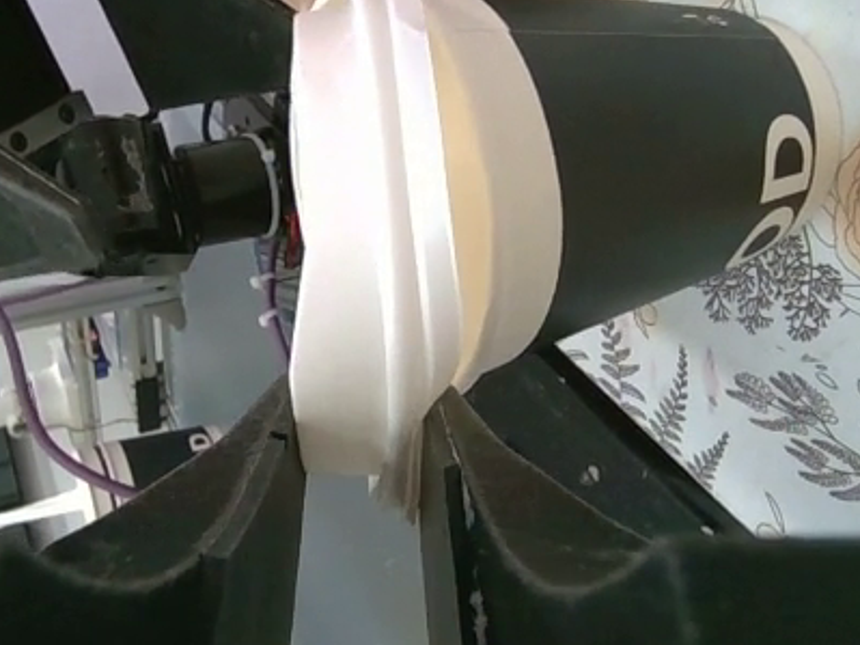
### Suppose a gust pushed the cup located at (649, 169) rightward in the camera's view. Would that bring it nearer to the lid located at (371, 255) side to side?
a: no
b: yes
a

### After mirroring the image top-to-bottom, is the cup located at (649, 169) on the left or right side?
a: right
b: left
a

